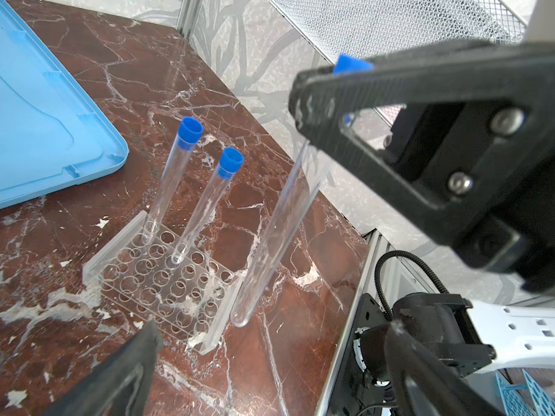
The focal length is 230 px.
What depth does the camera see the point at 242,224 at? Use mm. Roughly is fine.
364
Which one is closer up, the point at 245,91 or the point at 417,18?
point at 417,18
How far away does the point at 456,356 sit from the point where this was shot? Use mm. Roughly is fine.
237
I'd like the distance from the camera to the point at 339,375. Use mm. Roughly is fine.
309
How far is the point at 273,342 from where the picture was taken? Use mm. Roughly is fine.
290
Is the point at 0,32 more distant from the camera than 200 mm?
Yes
